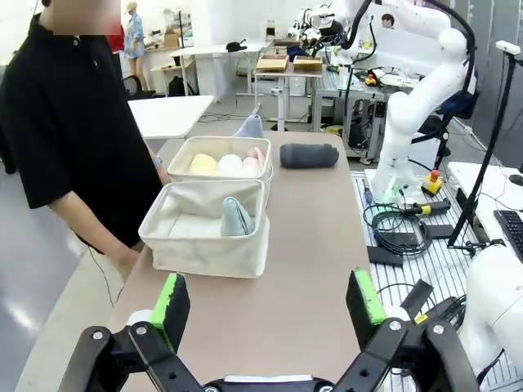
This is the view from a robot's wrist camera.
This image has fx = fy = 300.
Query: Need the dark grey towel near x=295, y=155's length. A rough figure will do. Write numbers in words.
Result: twenty-one centimetres
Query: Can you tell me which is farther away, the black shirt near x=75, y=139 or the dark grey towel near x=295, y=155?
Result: the dark grey towel
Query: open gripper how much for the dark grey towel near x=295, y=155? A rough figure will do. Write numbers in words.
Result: eight centimetres
